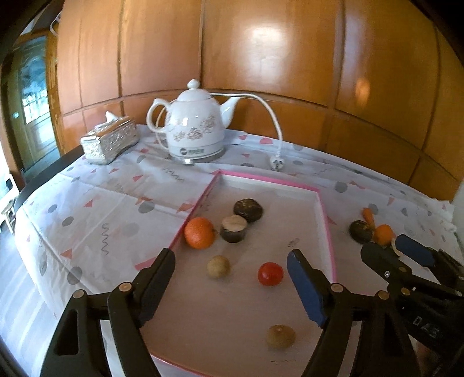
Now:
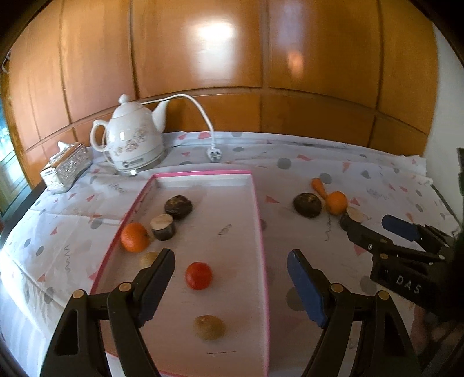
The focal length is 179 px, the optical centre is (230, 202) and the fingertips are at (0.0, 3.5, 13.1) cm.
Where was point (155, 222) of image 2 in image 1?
[228, 222]
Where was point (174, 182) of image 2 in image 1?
[238, 183]
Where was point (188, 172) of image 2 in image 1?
[256, 176]
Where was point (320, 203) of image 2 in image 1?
[371, 232]
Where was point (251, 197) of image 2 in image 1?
[319, 215]
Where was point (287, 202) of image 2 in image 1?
[343, 226]
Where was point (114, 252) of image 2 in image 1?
[176, 245]
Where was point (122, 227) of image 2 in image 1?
[188, 219]
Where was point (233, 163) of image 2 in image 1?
[297, 177]
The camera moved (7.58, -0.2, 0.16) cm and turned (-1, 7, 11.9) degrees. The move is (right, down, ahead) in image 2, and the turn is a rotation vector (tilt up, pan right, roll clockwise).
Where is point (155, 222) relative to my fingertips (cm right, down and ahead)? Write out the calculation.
Same point in image 1: (228, 222)
Lens distortion: too large to triangulate
Estimated depth ≈ 22.4 cm
Right of the camera ≈ -10.1 cm
Down from the camera ≈ 2.7 cm
From the fingertips = (right, down, depth) - fingertips = (-10.1, 2.7, 22.4) - (0.0, 3.5, 13.1) = (-10.1, -0.8, 9.3) cm
If I closed now, would that point be between the fingertips? no
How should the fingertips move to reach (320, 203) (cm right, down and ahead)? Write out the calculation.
Same point in image 1: (371, 232)
Lens distortion: too large to triangulate
Estimated depth ≈ 26.4 cm
Right of the camera ≈ 14.6 cm
Down from the camera ≈ 0.2 cm
From the fingertips = (right, down, depth) - fingertips = (14.6, 0.2, 26.4) - (0.0, 3.5, 13.1) = (14.6, -3.3, 13.3) cm
If I closed now, would that point be between the fingertips? no
